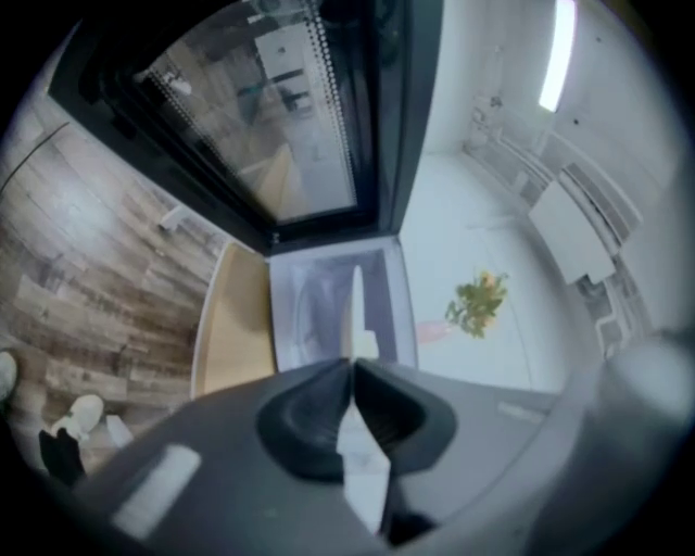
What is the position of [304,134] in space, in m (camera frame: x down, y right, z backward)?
(-0.112, -0.035, -0.102)

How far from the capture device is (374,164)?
132 mm

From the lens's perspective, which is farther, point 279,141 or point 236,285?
point 236,285

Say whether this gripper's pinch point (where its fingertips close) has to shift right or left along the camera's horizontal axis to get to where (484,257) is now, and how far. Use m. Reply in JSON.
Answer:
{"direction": "right", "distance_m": 1.267}

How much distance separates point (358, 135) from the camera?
0.345 ft

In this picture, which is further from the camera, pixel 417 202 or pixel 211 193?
pixel 417 202

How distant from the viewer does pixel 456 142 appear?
210.8cm

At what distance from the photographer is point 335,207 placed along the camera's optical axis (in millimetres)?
196

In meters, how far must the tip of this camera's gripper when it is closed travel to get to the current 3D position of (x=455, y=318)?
0.383

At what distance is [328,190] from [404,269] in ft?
0.530

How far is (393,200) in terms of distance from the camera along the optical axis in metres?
0.173

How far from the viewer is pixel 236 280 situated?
0.213m

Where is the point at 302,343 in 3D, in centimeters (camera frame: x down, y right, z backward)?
(12.3, -8.7, -28.4)

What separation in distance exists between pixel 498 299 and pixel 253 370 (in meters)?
0.532

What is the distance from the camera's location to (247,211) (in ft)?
0.552

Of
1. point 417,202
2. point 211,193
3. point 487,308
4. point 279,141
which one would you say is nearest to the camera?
point 279,141

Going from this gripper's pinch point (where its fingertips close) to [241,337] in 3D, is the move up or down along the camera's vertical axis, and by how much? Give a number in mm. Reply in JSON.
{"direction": "down", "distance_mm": 34}

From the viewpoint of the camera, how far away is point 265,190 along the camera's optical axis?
0.496 ft

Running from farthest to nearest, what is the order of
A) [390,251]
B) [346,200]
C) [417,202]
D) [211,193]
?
[417,202] > [390,251] > [346,200] > [211,193]

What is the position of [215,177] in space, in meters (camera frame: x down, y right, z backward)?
(-0.094, -0.126, -0.115)

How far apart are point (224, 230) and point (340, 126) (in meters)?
0.183

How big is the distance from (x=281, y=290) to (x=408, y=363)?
0.242m

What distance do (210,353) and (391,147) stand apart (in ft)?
0.912

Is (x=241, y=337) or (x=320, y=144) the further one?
(x=241, y=337)

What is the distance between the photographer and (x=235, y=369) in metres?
0.177

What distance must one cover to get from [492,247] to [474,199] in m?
0.772

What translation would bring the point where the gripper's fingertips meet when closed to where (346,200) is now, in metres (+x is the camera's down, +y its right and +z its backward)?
(-0.145, -0.011, -0.075)
